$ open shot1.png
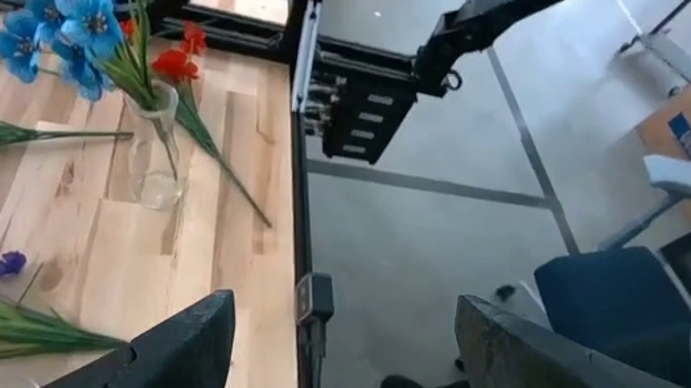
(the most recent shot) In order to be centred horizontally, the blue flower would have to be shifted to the right.
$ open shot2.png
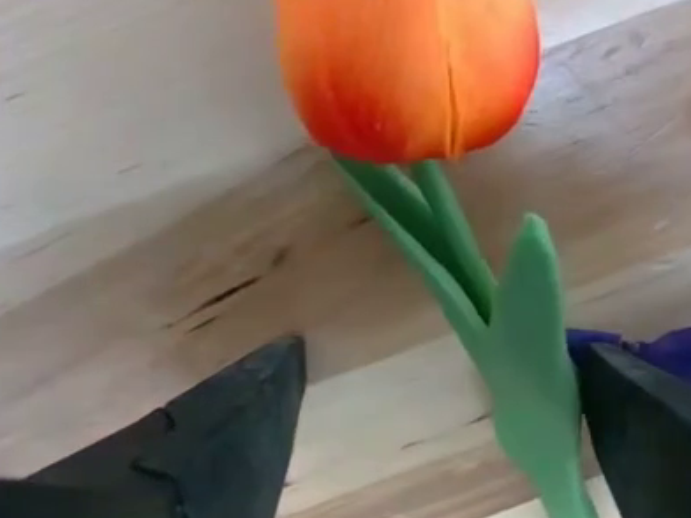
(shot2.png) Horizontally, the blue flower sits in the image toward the right.
